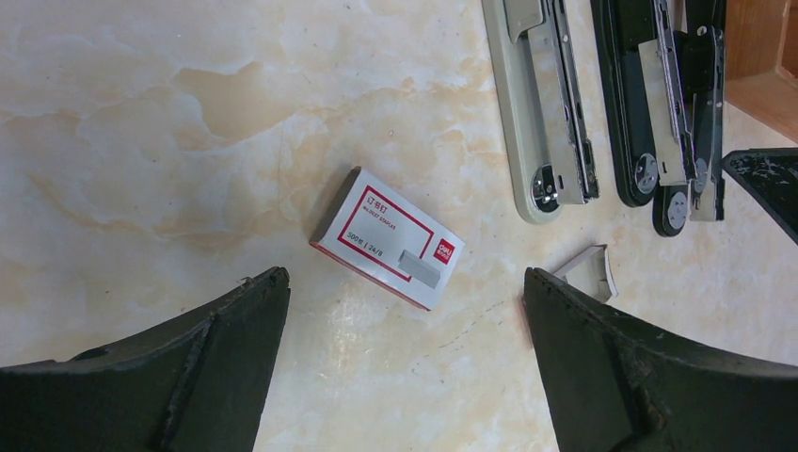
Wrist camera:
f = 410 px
Does the box at column 375, row 234 lie left or right of the jaws? Answer: Left
Please estimate how far the box at column 375, row 234 lies ahead of the gripper tips along its pointing axis. In cm, please. No need to be exact. Answer: 3 cm
